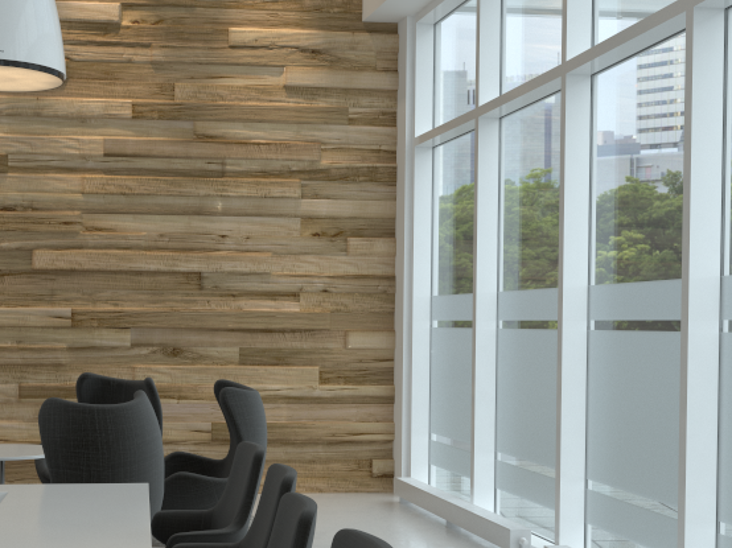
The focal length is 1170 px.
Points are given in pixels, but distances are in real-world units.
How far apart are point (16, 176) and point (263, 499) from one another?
21.1ft

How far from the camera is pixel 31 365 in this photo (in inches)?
402

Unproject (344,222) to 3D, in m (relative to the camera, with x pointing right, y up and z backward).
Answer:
(-0.20, 0.46, -10.71)

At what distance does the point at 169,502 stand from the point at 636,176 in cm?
343

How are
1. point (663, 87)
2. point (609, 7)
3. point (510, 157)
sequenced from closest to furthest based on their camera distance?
point (663, 87), point (609, 7), point (510, 157)

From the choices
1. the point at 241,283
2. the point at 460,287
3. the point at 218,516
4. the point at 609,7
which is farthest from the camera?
the point at 241,283

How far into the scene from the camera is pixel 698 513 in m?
5.85

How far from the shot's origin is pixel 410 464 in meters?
10.4

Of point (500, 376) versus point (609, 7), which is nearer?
point (609, 7)

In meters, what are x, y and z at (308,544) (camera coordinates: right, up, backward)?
(-0.17, -0.83, -3.53)

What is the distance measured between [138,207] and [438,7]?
312 cm

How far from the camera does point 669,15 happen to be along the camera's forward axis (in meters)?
6.19

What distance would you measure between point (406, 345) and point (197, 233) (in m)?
2.13

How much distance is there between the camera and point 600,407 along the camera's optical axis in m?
7.23

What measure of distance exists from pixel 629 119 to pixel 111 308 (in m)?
5.20

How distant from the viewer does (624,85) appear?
7.06 metres

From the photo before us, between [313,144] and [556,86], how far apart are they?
10.7 ft

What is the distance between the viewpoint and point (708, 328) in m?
5.90

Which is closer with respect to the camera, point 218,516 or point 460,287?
point 218,516

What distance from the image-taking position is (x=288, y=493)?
3916 millimetres

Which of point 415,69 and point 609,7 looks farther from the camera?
point 415,69

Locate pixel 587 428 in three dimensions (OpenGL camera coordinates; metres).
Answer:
(1.39, -0.98, -7.41)

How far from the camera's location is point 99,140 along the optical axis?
10373mm
